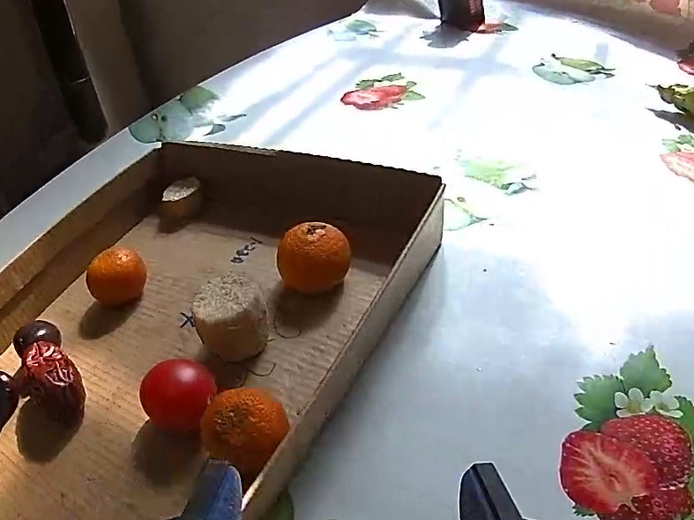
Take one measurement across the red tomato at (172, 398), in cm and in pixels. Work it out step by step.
Actual size: about 2.9 cm
Endpoints: (158, 425), (192, 360)
Size in the image = sqrt((192 - 158)^2 + (425 - 360)^2) = 73 px
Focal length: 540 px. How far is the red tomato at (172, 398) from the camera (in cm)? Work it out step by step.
Depth = focal length * actual size / size in the image = 540 * 2.9 / 73 = 21.5 cm
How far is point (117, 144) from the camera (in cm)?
38.6
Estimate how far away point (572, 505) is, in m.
0.17
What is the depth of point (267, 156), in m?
0.30
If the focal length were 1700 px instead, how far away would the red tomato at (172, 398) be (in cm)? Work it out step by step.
Depth = focal length * actual size / size in the image = 1700 * 2.9 / 73 = 67.5 cm
